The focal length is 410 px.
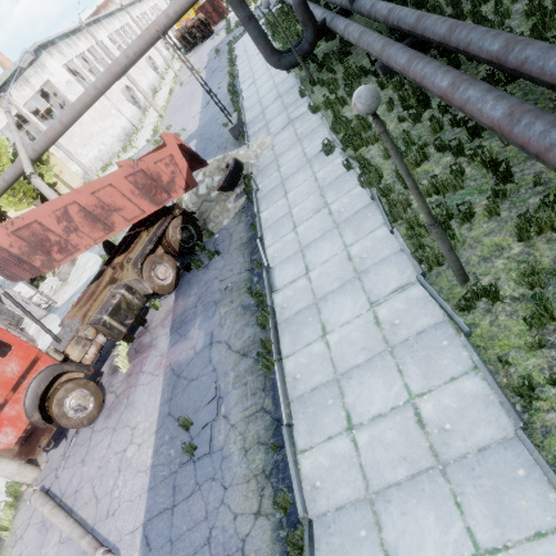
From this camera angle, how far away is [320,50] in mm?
20006

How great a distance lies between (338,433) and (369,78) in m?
12.3

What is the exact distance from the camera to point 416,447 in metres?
5.23

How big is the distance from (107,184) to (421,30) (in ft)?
30.2

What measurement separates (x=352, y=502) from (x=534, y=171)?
20.1 feet

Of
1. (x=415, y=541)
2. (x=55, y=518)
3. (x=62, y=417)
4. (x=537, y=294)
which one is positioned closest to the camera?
(x=415, y=541)

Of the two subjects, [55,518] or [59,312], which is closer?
[55,518]

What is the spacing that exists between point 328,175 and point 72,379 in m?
8.75

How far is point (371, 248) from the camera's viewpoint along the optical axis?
841 cm

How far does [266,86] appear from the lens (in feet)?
72.3

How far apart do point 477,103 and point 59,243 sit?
9.71 m

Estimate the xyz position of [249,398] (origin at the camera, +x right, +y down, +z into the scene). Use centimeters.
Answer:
(-54, 233, 775)

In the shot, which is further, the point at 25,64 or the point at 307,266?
the point at 25,64

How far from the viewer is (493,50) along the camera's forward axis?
802cm

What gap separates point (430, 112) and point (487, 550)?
944 centimetres

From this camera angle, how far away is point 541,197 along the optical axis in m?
6.67

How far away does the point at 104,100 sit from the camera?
40.2 m

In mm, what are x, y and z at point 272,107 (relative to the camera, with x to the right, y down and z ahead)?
(-233, -7625, 18976)

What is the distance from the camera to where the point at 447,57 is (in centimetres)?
1070

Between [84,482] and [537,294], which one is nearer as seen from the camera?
[537,294]

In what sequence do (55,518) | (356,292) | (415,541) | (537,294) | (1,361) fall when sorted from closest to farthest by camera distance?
1. (415,541)
2. (537,294)
3. (356,292)
4. (55,518)
5. (1,361)

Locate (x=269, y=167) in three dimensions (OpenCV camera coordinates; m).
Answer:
(-0.32, -3.83, 14.65)

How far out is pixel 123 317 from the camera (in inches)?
447
